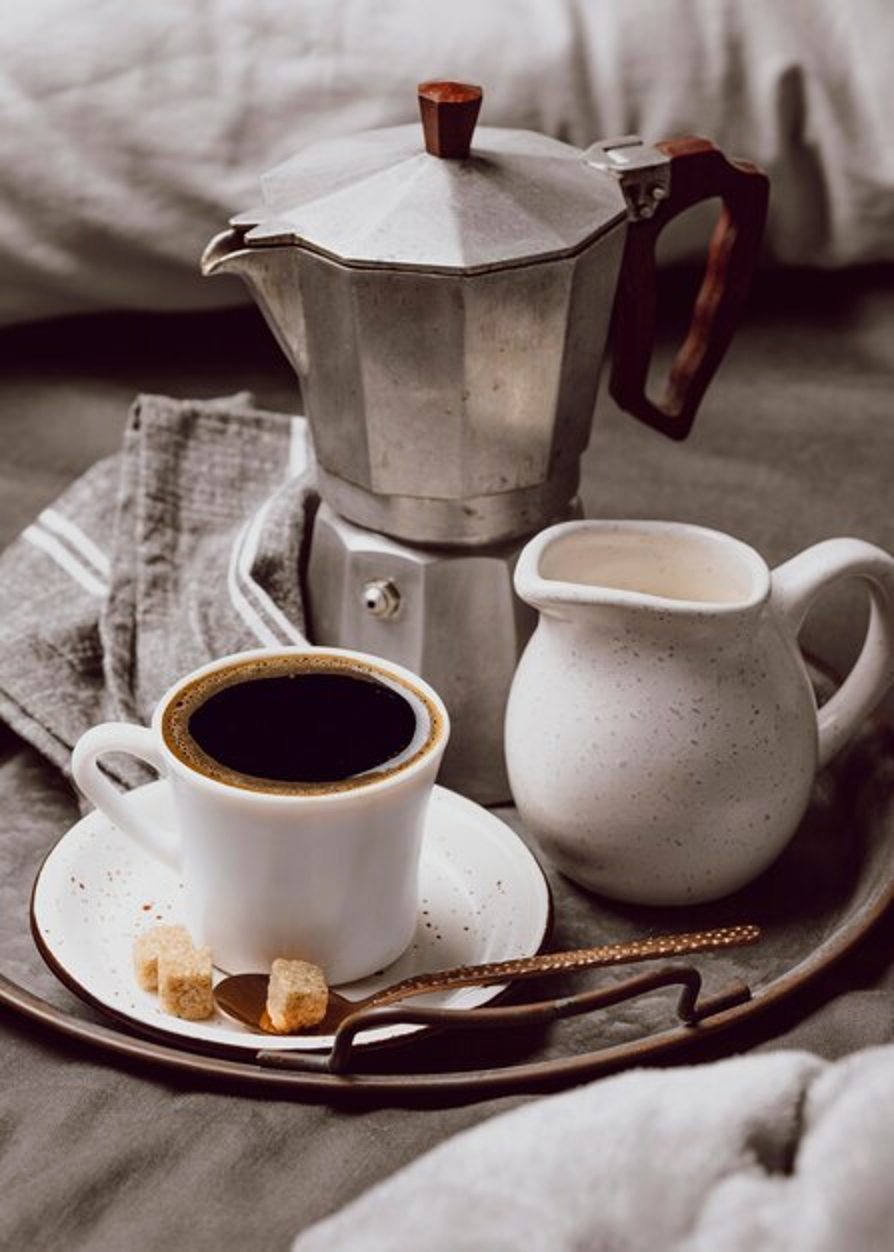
is the point at <785, 137> behind the point at <465, 449> depth-wise
(yes/no) Yes
Distance of the gold spoon from camera < 50 inches? (yes/no) Yes
Where along the depth axis is the white coffee cup, counting from the camera, in inches? Reply in plain English. Maybe 31.0 inches.
distance from the gold spoon at <499, 971> to the point at <93, 643>, in inches? Reply in plain English. Looks like 9.3 inches.
What's the z-distance of the white saucer at <149, 895> from the camera, in inches? Reply in plain English. That's 33.6 inches.
